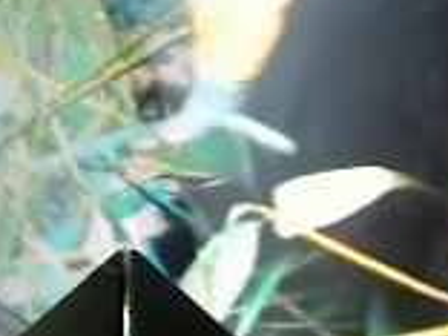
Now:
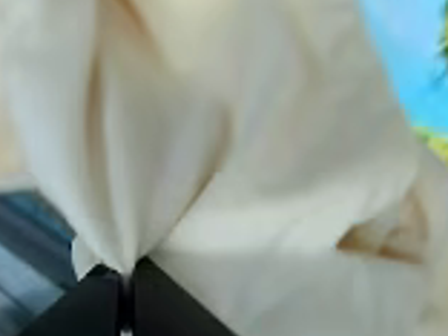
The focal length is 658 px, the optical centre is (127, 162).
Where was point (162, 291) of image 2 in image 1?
on the gripper
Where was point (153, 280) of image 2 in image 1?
on the gripper
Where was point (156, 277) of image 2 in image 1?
on the gripper
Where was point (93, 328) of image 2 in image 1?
on the gripper
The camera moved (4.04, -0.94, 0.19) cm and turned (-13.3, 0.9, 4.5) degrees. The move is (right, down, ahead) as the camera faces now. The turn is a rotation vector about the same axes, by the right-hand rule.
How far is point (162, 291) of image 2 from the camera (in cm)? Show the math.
Match in image 1: it moves with the camera, so can't triangulate
Depth ~ 16.2 cm
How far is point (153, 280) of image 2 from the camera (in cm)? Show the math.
Match in image 1: it moves with the camera, so can't triangulate
Depth ~ 17.0 cm
